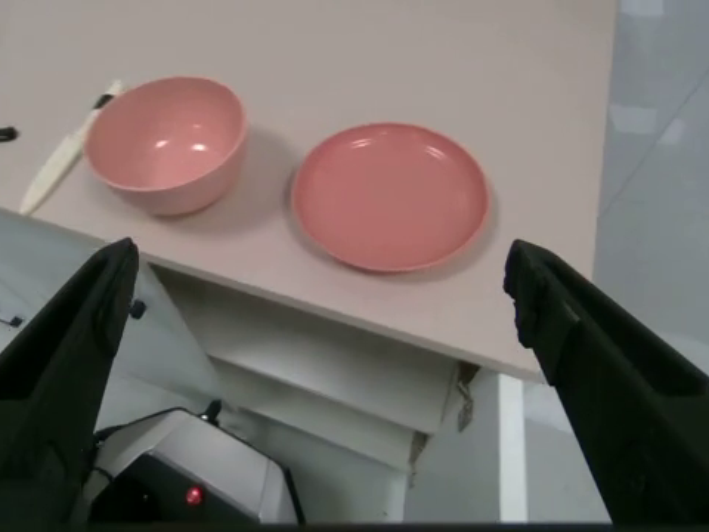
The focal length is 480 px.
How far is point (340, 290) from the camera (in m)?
0.37
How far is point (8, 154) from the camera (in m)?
0.50
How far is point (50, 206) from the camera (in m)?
0.46
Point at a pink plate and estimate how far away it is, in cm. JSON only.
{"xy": [390, 197], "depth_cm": 41.5}
